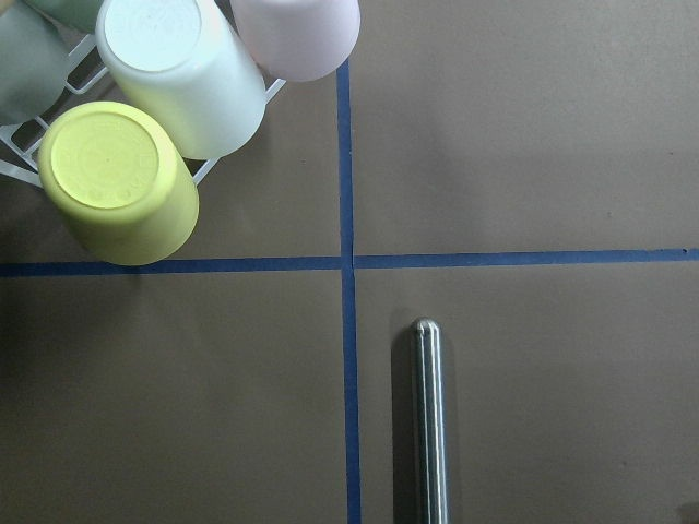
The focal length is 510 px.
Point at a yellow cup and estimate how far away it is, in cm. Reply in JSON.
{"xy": [115, 175], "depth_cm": 22.4}
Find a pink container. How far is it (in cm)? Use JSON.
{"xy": [299, 40], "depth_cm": 27.4}
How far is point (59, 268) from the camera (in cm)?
37.1
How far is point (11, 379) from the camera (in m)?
0.364
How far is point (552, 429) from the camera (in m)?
0.384
